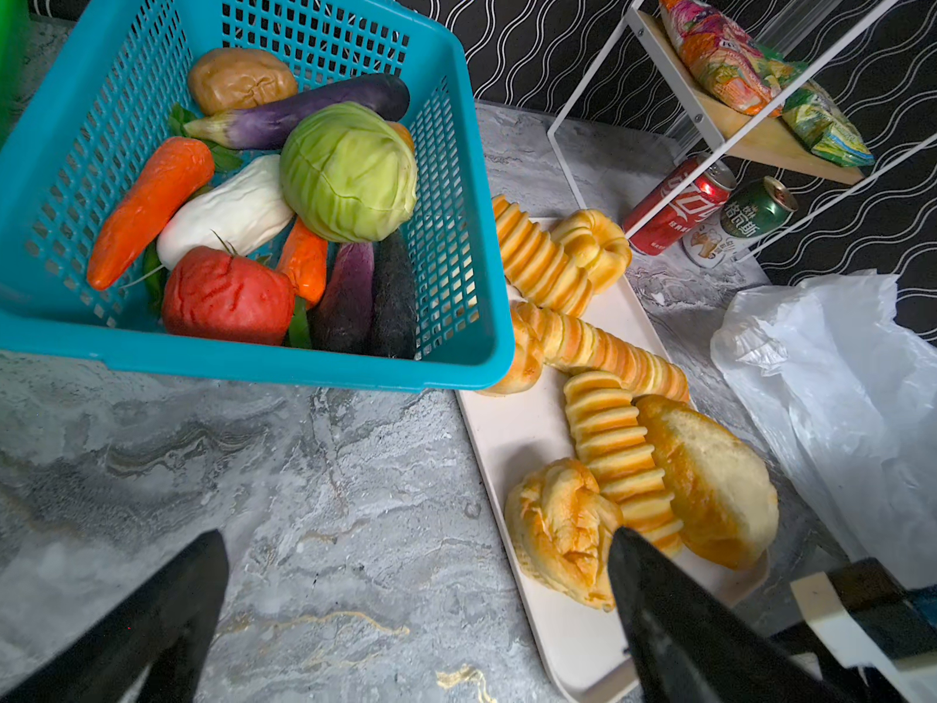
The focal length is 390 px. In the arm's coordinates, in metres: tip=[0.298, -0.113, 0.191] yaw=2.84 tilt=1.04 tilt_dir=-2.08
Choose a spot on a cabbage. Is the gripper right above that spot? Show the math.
Cabbage: pixel (350, 171)
Going straight down, the gripper lands at: (316, 572)
Error right in the picture ≈ -0.020 m (measured in the arm's xy plane; from this camera angle, the point appears right of the landing spot)
Error up in the picture ≈ 0.190 m
Picture right, in the arm's axes = (cos(yaw), sin(yaw)) = (cos(2.84), sin(2.84)) = (-0.955, 0.297)
Picture up, in the arm's axes = (-sin(yaw), cos(yaw)) = (-0.297, -0.955)
Move = error right × picture right + error up × picture up = -0.020 × (-0.955, 0.297) + 0.190 × (-0.297, -0.955) = (-0.037, -0.187) m
Goal = tip + move = (0.298, -0.113) + (-0.037, -0.187) = (0.261, -0.300) m
Distance to move = √((-0.037)² + (-0.187)²) = 0.191 m
Lined up (within 0.02 m)? 0.191 ≥ 0.02, so no
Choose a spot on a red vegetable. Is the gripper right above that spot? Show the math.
Red vegetable: pixel (229, 301)
Going straight down, the gripper lands at: (316, 572)
Error right in the picture ≈ -0.072 m
Error up in the picture ≈ 0.118 m
Picture right, in the arm's axes = (cos(yaw), sin(yaw)) = (cos(2.84), sin(2.84)) = (-0.955, 0.297)
Picture up, in the arm's axes = (-sin(yaw), cos(yaw)) = (-0.297, -0.955)
Move = error right × picture right + error up × picture up = -0.072 × (-0.955, 0.297) + 0.118 × (-0.297, -0.955) = (0.034, -0.134) m
Goal = tip + move = (0.298, -0.113) + (0.034, -0.134) = (0.332, -0.247) m
Distance to move = √(0.034² + (-0.134)²) = 0.138 m
Lined up (within 0.02 m)? 0.138 ≥ 0.02, so no
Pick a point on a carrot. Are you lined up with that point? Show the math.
Carrot: pixel (178, 169)
Going straight down, the gripper lands at: (316, 572)
Error right in the picture ≈ -0.123 m
Error up in the picture ≈ 0.209 m
Picture right, in the arm's axes = (cos(yaw), sin(yaw)) = (cos(2.84), sin(2.84)) = (-0.955, 0.297)
Picture up, in the arm's axes = (-sin(yaw), cos(yaw)) = (-0.297, -0.955)
Move = error right × picture right + error up × picture up = -0.123 × (-0.955, 0.297) + 0.209 × (-0.297, -0.955) = (0.055, -0.236) m
Goal = tip + move = (0.298, -0.113) + (0.055, -0.236) = (0.353, -0.349) m
Distance to move = √(0.055² + (-0.236)²) = 0.242 m
Lined up (within 0.02 m)? 0.242 ≥ 0.02, so no
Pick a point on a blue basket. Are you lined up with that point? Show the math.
Blue basket: pixel (14, 294)
Going straight down, the gripper lands at: (316, 572)
Error right in the picture ≈ -0.149 m
Error up in the picture ≈ 0.093 m
Picture right, in the arm's axes = (cos(yaw), sin(yaw)) = (cos(2.84), sin(2.84)) = (-0.955, 0.297)
Picture up, in the arm's axes = (-sin(yaw), cos(yaw)) = (-0.297, -0.955)
Move = error right × picture right + error up × picture up = -0.149 × (-0.955, 0.297) + 0.093 × (-0.297, -0.955) = (0.115, -0.133) m
Goal = tip + move = (0.298, -0.113) + (0.115, -0.133) = (0.413, -0.246) m
Distance to move = √(0.115² + (-0.133)²) = 0.176 m
Lined up (within 0.02 m)? 0.176 ≥ 0.02, so no
